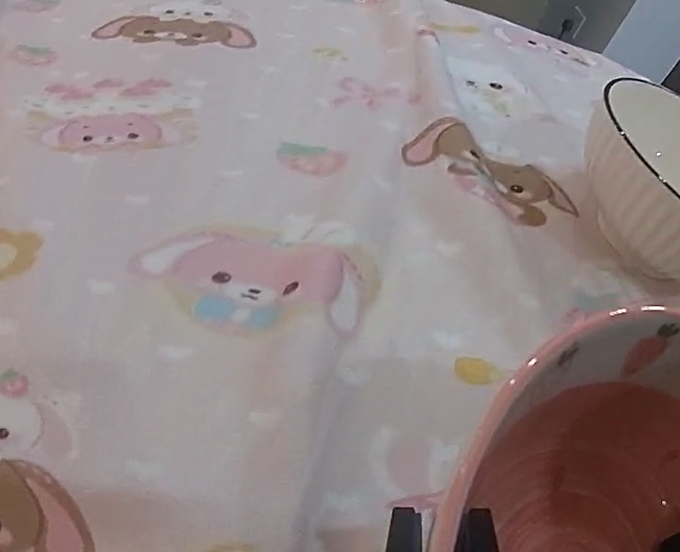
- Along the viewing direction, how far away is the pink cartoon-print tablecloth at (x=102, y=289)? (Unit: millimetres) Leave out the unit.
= 176
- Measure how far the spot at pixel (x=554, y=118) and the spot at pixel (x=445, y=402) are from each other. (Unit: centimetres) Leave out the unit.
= 20.8
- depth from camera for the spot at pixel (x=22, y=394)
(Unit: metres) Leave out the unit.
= 0.148
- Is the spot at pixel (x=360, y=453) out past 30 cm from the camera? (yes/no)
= No
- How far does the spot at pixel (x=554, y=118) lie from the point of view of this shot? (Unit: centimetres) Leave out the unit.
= 29.8
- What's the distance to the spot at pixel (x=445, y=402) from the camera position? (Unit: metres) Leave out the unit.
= 0.172
